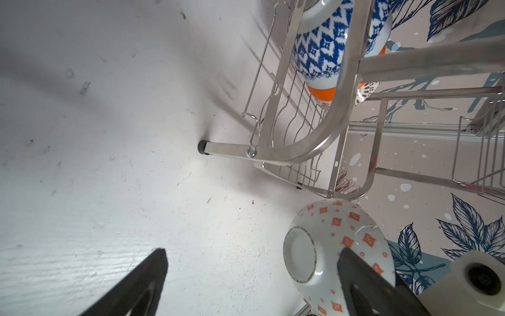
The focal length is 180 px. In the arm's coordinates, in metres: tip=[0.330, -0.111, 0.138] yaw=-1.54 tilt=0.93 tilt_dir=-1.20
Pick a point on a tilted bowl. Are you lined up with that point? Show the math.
Tilted bowl: at (341, 240)
Where the gripper would land if lowered straight down: (146, 194)
Gap right in the image ≈ 0.101 m
Gap up in the image ≈ -0.036 m
Image right, in the arm's axes = (cos(yaw), sin(yaw)) = (cos(-1.54), sin(-1.54)) = (0.031, -1.000)
Image up, in the arm's axes = (-sin(yaw), cos(yaw)) = (1.000, 0.031)
Move = gap right * image right + gap up * image up = 0.101 * (0.031, -1.000) + (-0.036) * (1.000, 0.031) = (-0.033, -0.102) m
New position = tip + move = (0.330, -0.111) + (-0.033, -0.102) = (0.297, -0.213) m
Length of the move = sqrt((-0.033)^2 + (-0.102)^2) = 0.107 m
Lined up (within 0.02 m)? 0.107 >= 0.02, so no
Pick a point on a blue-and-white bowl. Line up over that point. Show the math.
Blue-and-white bowl: at (319, 43)
Where the gripper would land if lowered straight down: (146, 194)
Gap right in the image ≈ 0.144 m
Gap up in the image ≈ 0.141 m
Image right, in the arm's axes = (cos(yaw), sin(yaw)) = (cos(-1.54), sin(-1.54)) = (0.031, -1.000)
Image up, in the arm's axes = (-sin(yaw), cos(yaw)) = (1.000, 0.031)
Move = gap right * image right + gap up * image up = 0.144 * (0.031, -1.000) + 0.141 * (1.000, 0.031) = (0.145, -0.140) m
New position = tip + move = (0.330, -0.111) + (0.145, -0.140) = (0.475, -0.251) m
Length of the move = sqrt(0.145^2 + (-0.140)^2) = 0.202 m
Lined up before moving (within 0.02 m)? 0.202 >= 0.02, so no
